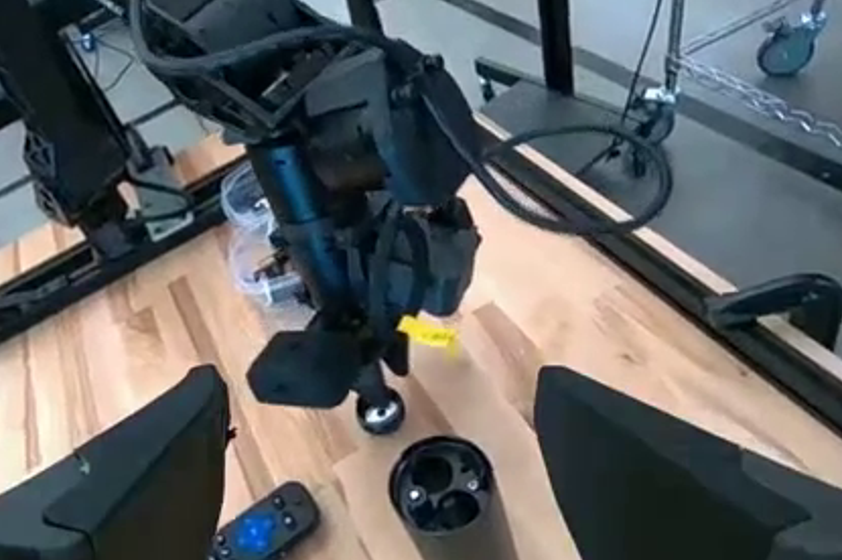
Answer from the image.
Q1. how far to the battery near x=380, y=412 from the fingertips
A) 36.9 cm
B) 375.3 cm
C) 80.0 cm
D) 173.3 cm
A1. A)

